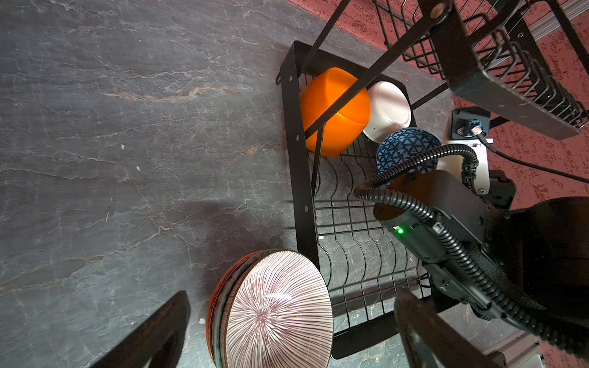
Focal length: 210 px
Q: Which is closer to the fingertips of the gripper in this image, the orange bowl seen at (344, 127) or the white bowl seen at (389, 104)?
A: The orange bowl.
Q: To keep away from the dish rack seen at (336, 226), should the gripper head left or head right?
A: Left.
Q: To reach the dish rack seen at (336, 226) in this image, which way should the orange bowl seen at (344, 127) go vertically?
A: Down.
